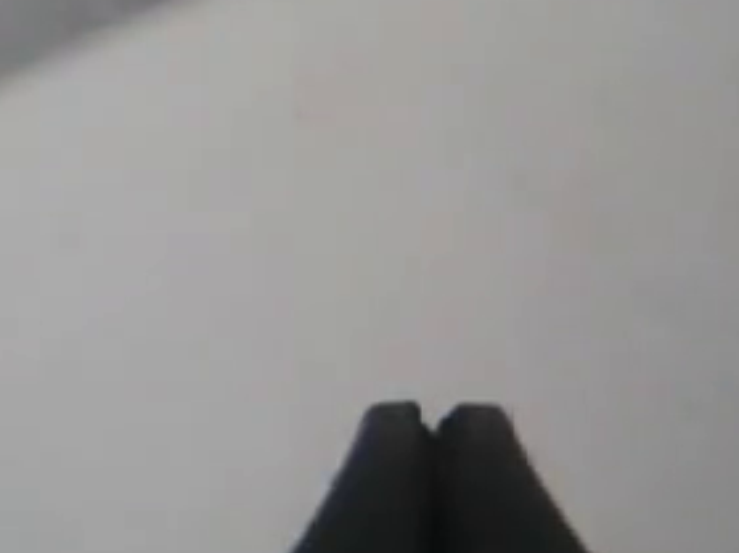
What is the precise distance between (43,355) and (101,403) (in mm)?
45

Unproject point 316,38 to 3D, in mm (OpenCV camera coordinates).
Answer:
(-24, -107, 580)

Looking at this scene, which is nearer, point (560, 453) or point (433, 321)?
point (560, 453)

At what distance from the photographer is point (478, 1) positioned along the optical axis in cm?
55.0

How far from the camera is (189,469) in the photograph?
1.377ft

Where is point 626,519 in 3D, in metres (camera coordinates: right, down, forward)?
(0.067, 0.063, 0.345)

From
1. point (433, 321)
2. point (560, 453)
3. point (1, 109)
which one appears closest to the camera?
point (560, 453)

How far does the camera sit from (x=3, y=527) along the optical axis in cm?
43.4

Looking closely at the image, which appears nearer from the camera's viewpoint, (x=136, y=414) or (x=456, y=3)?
(x=136, y=414)

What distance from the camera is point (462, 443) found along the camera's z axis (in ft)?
0.35

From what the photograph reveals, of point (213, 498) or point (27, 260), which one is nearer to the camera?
point (213, 498)

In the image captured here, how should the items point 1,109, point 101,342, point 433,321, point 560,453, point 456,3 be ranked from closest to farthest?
point 560,453 → point 433,321 → point 101,342 → point 456,3 → point 1,109

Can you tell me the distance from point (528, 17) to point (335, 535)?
456 millimetres

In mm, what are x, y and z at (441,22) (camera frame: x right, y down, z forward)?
(30, -109, 549)

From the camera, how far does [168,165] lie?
55.1 cm

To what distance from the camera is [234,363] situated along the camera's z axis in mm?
446

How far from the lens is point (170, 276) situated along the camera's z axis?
1.623 ft

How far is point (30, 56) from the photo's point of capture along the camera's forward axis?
698 millimetres

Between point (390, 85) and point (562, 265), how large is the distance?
0.14m

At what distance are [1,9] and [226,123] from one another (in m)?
0.19

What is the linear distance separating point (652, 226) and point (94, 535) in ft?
0.65

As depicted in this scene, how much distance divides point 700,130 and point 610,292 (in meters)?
0.07

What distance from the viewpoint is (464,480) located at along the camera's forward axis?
10.0cm
